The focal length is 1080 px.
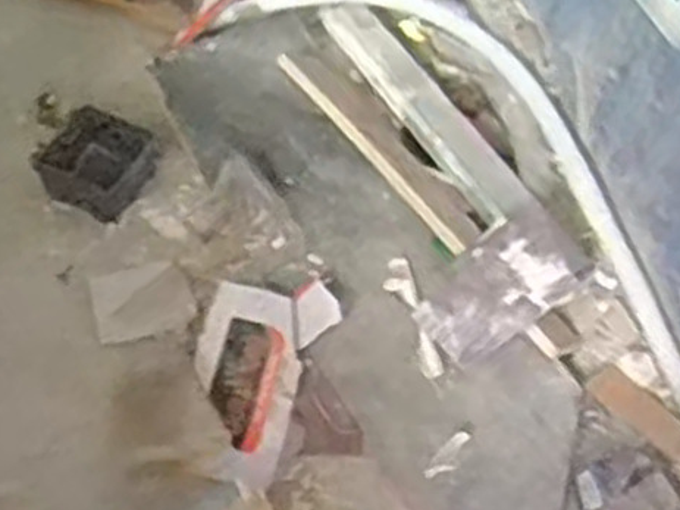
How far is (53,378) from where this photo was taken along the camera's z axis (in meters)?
0.789

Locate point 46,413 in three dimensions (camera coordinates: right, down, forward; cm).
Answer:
(-21.2, 11.4, 77.2)

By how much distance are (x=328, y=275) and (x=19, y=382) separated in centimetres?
24.8

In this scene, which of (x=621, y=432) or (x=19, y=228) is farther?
(x=19, y=228)

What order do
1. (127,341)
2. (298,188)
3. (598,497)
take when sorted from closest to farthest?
(598,497), (127,341), (298,188)

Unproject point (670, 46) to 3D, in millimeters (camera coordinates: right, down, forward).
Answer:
(220, -139, 733)

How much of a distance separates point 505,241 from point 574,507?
7.66 inches

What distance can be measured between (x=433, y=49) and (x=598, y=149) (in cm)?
21.1

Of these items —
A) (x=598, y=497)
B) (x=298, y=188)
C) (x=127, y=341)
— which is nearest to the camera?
(x=598, y=497)

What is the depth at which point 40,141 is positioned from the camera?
34.93 inches

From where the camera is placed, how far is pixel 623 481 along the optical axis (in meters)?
0.732

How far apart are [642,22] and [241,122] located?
33.4 cm

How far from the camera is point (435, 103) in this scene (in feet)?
3.012

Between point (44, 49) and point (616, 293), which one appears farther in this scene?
point (44, 49)

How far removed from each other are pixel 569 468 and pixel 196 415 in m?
0.264

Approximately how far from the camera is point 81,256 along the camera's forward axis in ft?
2.797

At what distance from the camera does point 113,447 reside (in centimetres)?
75.3

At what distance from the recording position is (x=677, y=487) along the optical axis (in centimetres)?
75.5

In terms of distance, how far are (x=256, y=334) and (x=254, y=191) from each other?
125mm

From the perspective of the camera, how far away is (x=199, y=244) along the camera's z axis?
850mm

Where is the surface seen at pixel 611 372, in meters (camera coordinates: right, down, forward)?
(0.200, 0.087, 0.798)

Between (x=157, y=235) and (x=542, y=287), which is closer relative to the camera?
(x=542, y=287)

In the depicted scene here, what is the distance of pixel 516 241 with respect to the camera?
0.787 meters
